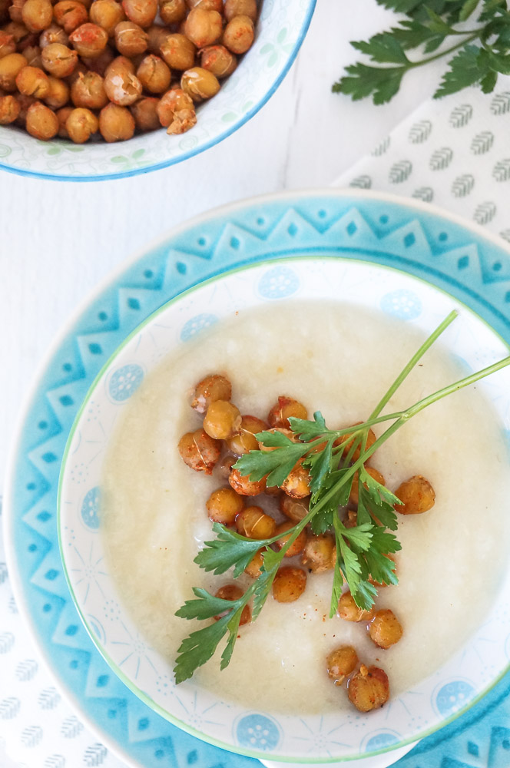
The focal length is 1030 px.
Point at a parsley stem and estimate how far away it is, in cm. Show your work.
Position in the image: (413, 362)
Endpoints: (366, 422), (455, 309)
Size in the image = √((455 - 366)² + (422 - 309)²) = 144 px
Real size ≈ 4.0 cm
Distance = focal length · real size / size in the image = 1030 · 4.0 / 144 = 28.6 cm
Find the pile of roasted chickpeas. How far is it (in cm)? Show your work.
Position in the image: (293, 508)
Endpoints: (201, 381), (388, 696)
Size in the image = √((388 - 201)² + (696 - 381)²) = 366 px
Real size ≈ 10.7 cm
Distance = focal length · real size / size in the image = 1030 · 10.7 / 366 = 30.1 cm
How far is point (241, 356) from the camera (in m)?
0.31
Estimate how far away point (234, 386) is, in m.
0.31
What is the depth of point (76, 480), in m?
0.29
